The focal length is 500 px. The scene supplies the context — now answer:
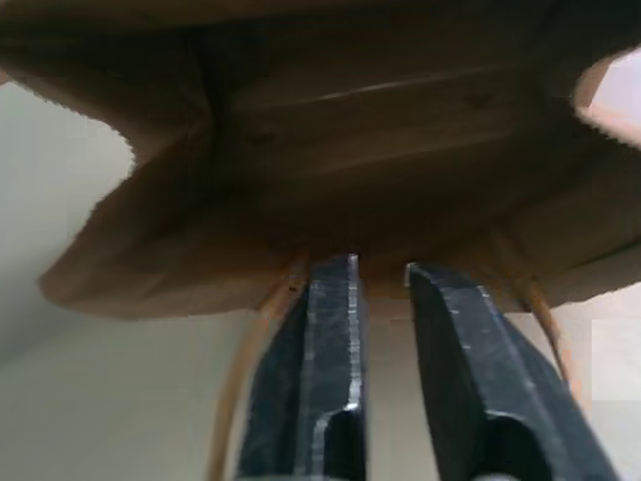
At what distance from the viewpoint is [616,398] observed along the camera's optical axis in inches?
5.15

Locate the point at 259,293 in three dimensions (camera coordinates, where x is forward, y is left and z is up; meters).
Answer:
(0.158, 0.019, -0.017)

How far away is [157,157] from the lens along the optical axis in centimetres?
14.4

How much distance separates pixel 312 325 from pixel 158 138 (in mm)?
95

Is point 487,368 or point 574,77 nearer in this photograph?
point 487,368

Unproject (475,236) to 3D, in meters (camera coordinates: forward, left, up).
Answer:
(0.155, -0.049, 0.001)

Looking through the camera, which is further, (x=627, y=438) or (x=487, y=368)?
(x=627, y=438)

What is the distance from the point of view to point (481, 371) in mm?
62

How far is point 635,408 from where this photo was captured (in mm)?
129

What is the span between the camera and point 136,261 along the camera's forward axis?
14.3 centimetres

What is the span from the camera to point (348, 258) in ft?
0.287

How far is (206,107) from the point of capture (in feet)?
0.490

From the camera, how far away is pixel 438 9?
13.8cm

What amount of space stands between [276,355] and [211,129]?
0.105m

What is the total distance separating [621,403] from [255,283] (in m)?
0.109

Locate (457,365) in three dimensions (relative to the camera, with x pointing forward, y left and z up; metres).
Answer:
(0.066, -0.018, -0.016)

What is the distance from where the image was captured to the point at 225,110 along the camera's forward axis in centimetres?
15.3

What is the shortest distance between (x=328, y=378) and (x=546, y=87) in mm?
131

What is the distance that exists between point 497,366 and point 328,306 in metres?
0.025

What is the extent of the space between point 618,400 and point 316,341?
0.106 meters
